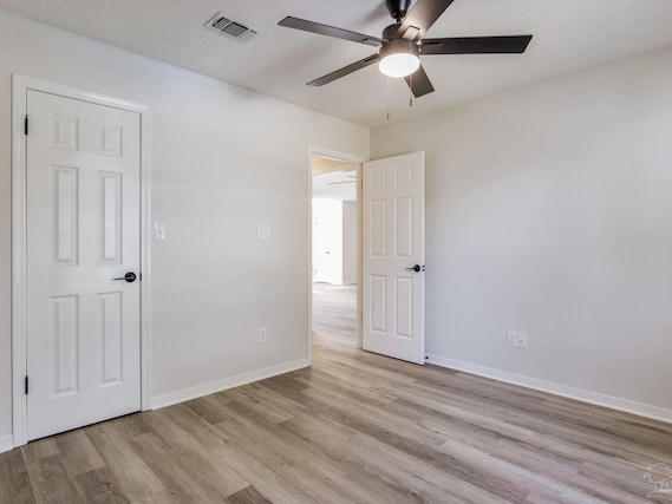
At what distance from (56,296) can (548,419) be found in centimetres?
331

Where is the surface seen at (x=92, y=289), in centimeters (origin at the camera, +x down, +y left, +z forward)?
(25, 159, 245)

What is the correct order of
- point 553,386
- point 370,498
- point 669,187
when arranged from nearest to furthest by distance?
point 370,498
point 669,187
point 553,386

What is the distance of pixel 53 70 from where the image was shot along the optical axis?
90.5 inches

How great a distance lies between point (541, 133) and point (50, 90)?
3.52 meters

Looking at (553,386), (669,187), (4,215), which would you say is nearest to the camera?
(4,215)

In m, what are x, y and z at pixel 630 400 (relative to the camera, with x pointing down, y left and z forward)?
(1.06, -2.09, 2.71)

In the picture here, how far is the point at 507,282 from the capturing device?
10.9ft

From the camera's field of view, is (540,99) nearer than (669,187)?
No

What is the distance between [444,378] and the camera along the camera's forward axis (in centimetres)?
337

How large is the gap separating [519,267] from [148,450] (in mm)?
3029

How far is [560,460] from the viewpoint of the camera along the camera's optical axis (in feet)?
6.85

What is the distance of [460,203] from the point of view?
3621 millimetres

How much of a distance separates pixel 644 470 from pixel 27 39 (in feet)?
13.8

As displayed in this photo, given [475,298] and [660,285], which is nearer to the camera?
[660,285]

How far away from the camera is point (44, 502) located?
67.5 inches

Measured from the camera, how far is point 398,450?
2.18m

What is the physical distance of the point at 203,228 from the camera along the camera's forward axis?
2.96 m

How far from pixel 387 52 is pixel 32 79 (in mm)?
2091

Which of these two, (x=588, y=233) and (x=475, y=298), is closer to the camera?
(x=588, y=233)

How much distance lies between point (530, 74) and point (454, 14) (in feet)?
3.82

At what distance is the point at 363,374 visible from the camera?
344cm

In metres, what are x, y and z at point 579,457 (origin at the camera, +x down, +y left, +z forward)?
(1.15, -1.36, 2.12)
